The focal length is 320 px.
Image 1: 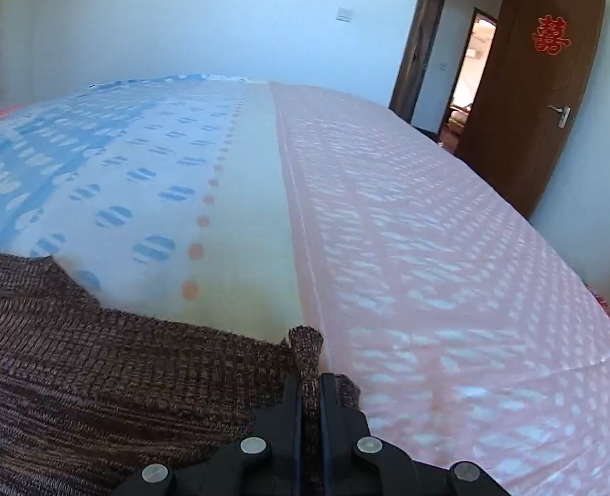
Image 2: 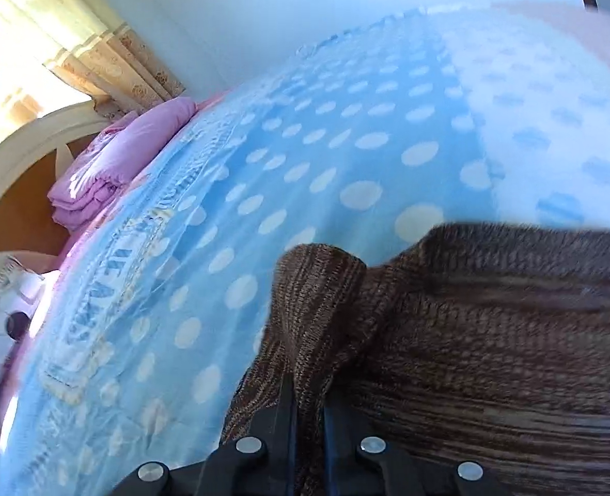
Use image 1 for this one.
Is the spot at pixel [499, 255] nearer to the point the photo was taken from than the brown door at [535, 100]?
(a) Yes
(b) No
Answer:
(a)
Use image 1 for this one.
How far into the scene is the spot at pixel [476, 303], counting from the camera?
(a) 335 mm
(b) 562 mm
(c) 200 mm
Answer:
(c)
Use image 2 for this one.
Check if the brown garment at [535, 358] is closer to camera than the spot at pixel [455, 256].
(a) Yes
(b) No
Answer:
(a)
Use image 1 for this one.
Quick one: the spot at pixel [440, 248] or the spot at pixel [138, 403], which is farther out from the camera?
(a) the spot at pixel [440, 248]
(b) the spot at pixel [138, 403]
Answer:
(a)
